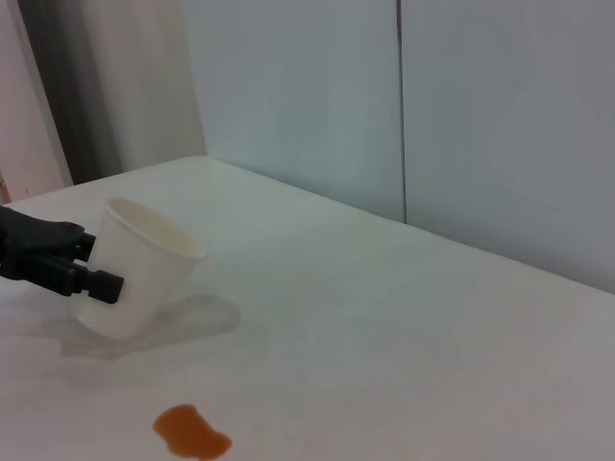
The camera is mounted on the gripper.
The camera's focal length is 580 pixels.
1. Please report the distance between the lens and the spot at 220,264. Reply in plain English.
The distance from the camera to the spot at 220,264 is 21.7 in.
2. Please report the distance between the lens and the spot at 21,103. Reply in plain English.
The distance from the camera to the spot at 21,103 is 68.2 in.
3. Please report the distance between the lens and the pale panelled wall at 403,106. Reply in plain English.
The distance from the camera to the pale panelled wall at 403,106 is 21.6 in.
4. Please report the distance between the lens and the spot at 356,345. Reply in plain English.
The distance from the camera to the spot at 356,345 is 16.2 in.
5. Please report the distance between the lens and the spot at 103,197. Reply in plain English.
The distance from the camera to the spot at 103,197 is 30.1 in.
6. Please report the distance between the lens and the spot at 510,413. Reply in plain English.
The distance from the camera to the spot at 510,413 is 13.2 in.
